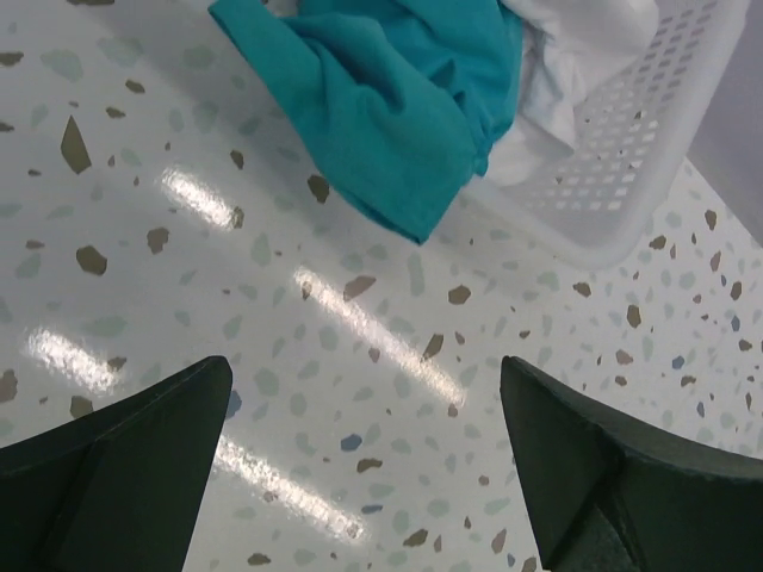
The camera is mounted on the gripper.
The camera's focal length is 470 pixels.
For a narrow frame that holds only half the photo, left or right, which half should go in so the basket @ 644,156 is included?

Right.

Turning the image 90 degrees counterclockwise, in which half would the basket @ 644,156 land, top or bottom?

Top.

